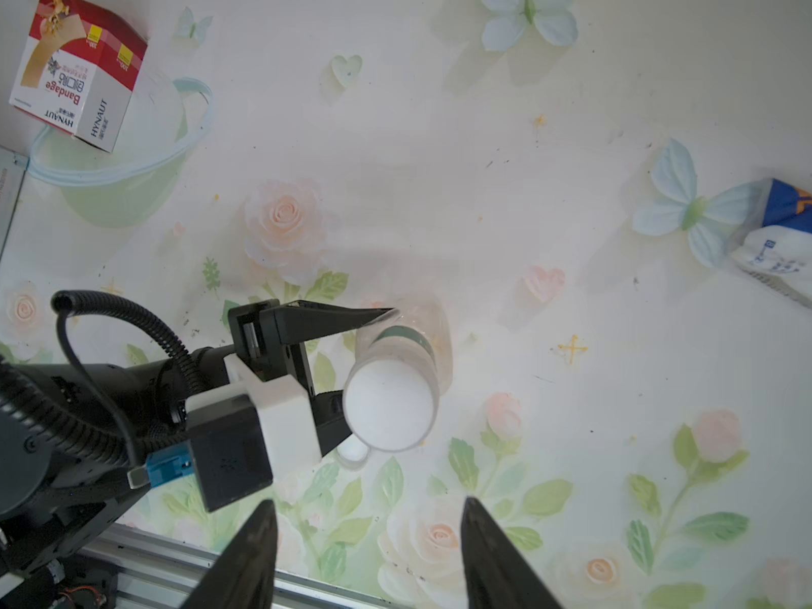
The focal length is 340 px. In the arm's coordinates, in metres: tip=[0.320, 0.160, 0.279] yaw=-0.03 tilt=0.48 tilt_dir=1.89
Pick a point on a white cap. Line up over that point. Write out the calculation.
White cap: at (390, 406)
Spot straight below the gripper: (389, 450)
Offset right in the image ~ -0.001 m
Offset up in the image ~ 0.017 m
Image right, in the arm's axes = (cos(yaw), sin(yaw)) = (cos(-0.03), sin(-0.03)) = (1.000, -0.030)
Image up, in the arm's axes = (-sin(yaw), cos(yaw)) = (0.030, 1.000)
Move = offset right * image right + offset up * image up = -0.001 * (1.000, -0.030) + 0.017 * (0.030, 1.000) = (0.000, 0.017) m
Goal = tip + move = (0.320, 0.160) + (0.000, 0.017) = (0.320, 0.177) m
Distance to move = sqrt(0.000**2 + 0.017**2) = 0.017 m
Lined up already (within 0.02 m)? 0.017 < 0.02, so yes
